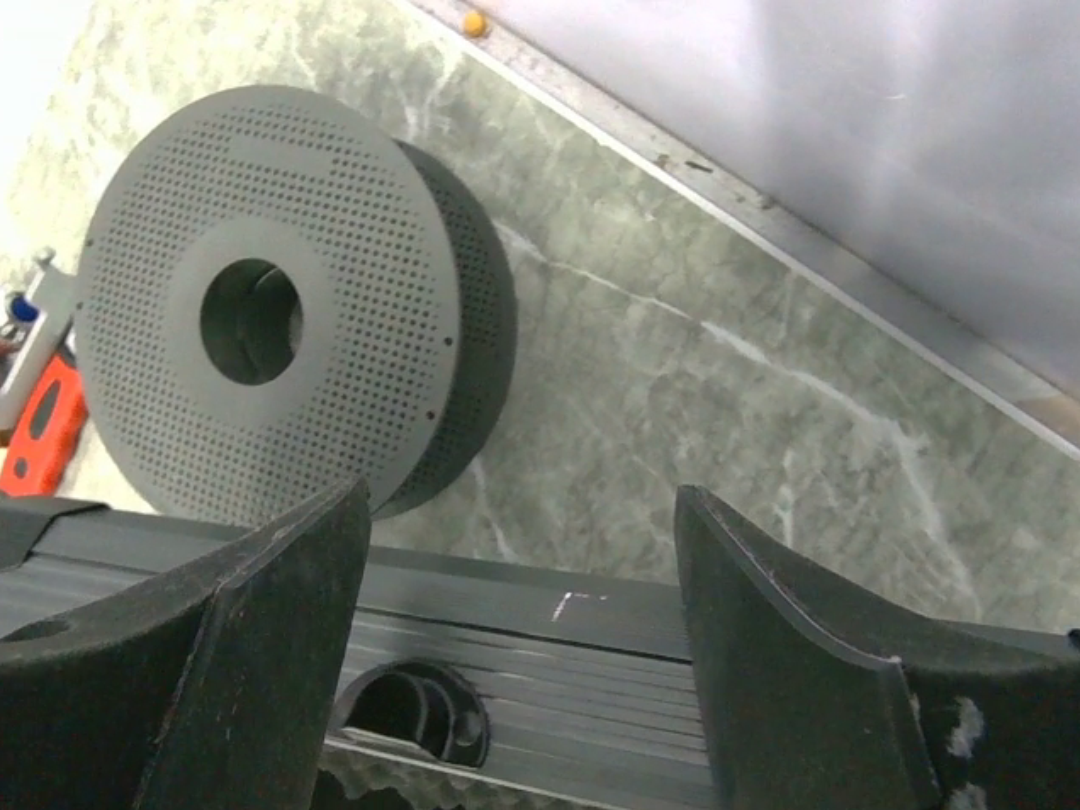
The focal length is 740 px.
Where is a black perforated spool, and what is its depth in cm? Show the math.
Pixel: (272, 306)
Endpoints: (75, 318), (510, 286)
Span in pixels = sqrt((510 - 75)^2 + (318 - 286)^2) = 436 px
True span: about 20.6 cm
Depth = focal length * true span / span in pixels = 740 * 20.6 / 436 = 35.0 cm
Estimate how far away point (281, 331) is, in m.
0.350
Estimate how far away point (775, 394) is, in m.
0.314
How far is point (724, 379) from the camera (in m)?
0.320
